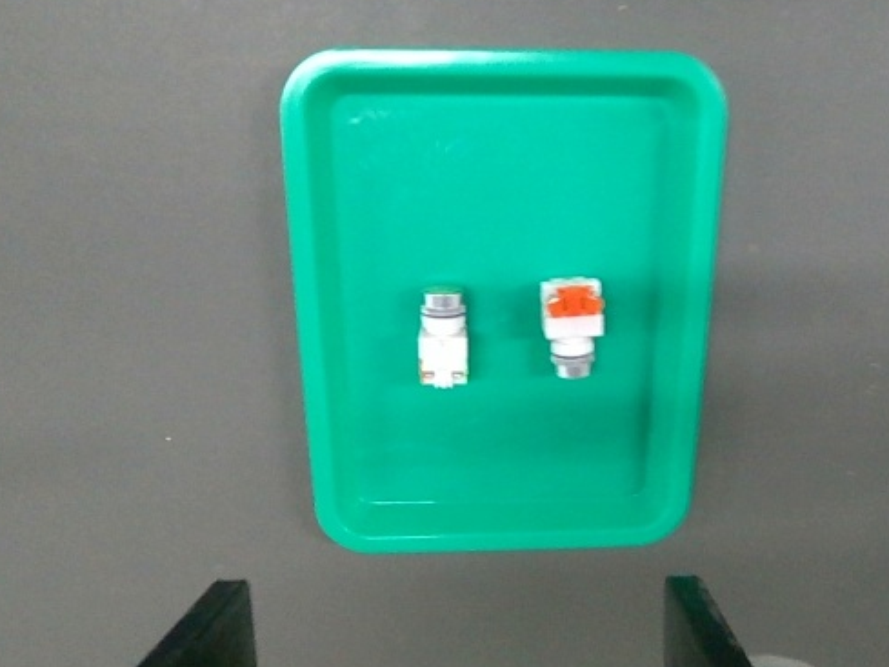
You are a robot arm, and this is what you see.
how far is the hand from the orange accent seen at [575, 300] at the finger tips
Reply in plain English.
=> From the fingertips, the distance to the orange accent seen at [575, 300] comes to 31cm.
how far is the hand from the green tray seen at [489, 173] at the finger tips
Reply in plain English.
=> From the fingertips, the distance to the green tray seen at [489, 173] comes to 34cm.
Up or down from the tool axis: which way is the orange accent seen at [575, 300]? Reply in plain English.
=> For pointing at the orange accent seen at [575, 300], the required vertical shift in the gripper's frame is up.
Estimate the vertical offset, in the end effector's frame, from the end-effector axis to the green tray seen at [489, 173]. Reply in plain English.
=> The gripper's vertical error to the green tray seen at [489, 173], expressed in its own frame, is 15cm up.
